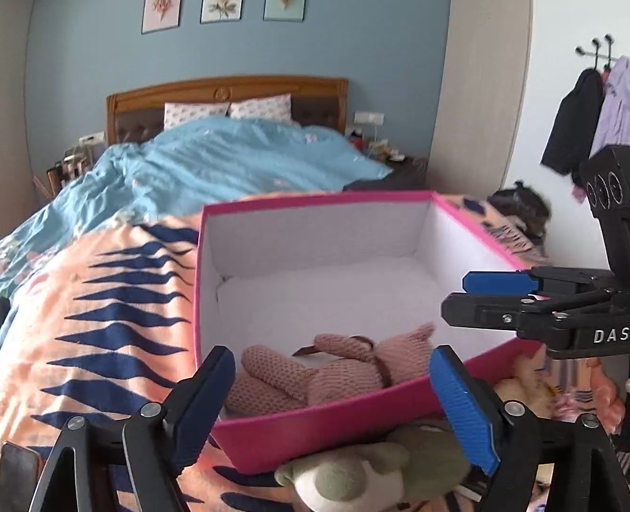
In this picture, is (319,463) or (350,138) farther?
(350,138)

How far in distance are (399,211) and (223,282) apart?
0.790ft

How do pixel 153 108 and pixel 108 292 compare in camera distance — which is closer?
pixel 108 292

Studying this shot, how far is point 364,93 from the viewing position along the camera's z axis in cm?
199.5

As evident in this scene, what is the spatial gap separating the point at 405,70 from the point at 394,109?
0.350m

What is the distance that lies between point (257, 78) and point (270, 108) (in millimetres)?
309

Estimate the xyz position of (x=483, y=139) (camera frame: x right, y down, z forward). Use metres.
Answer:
(1.186, -0.855, 1.736)

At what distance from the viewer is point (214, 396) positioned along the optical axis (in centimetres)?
8.5

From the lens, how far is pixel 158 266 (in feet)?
1.259

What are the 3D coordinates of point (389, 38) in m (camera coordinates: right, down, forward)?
(0.536, -1.691, 1.756)

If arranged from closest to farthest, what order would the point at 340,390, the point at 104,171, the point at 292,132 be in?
the point at 340,390 < the point at 104,171 < the point at 292,132

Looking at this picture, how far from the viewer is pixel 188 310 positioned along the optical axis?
30.3 centimetres

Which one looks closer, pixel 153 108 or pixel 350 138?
pixel 153 108

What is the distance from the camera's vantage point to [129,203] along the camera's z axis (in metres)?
0.826

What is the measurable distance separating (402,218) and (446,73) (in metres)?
2.340

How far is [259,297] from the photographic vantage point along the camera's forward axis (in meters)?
0.337

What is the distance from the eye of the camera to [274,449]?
0.473ft

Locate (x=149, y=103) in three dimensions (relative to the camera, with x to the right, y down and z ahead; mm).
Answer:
(-1188, -1090, 1637)

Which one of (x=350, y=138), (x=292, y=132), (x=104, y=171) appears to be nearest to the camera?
(x=104, y=171)

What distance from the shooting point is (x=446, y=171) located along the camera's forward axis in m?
2.185

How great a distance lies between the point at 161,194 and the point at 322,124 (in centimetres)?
144.4

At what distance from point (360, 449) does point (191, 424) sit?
0.119 metres

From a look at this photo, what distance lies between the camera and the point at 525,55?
1.164 m
